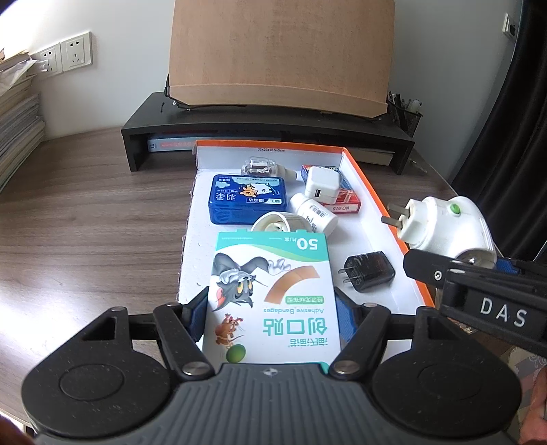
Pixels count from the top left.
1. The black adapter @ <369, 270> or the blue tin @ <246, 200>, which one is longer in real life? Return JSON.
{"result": "blue tin"}
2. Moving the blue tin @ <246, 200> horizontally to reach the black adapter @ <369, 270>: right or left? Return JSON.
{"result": "right"}
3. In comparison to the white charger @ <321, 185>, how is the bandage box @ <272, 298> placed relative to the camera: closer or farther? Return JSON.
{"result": "closer"}
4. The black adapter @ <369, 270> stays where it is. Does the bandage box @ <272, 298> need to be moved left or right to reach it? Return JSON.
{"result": "right"}
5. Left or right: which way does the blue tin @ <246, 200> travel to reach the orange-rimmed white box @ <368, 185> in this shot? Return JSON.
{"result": "right"}
